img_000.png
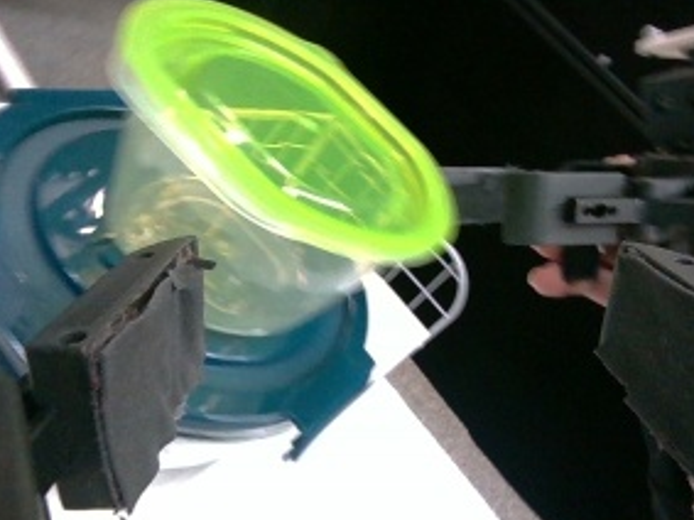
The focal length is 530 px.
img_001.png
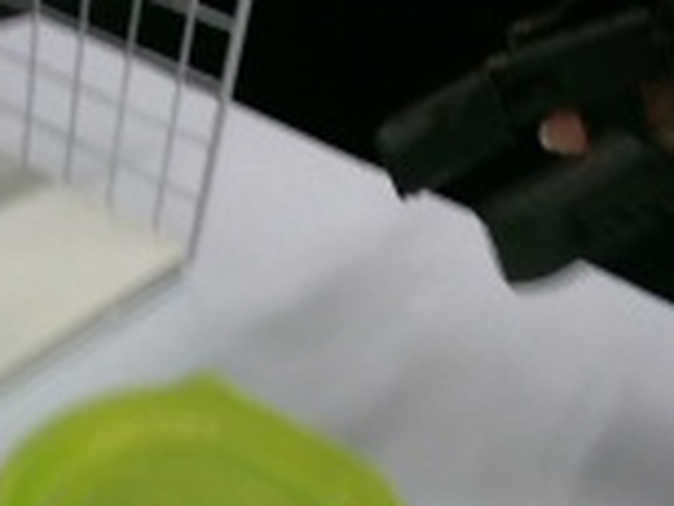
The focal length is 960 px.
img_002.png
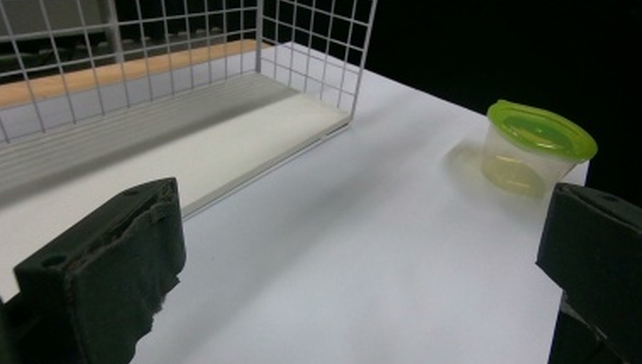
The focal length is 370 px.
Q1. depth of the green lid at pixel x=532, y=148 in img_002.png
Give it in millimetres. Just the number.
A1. 332

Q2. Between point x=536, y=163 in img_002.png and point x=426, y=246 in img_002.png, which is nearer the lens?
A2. point x=426, y=246 in img_002.png

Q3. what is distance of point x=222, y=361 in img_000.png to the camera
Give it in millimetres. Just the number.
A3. 165

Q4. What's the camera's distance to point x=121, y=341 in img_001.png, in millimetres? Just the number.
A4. 371

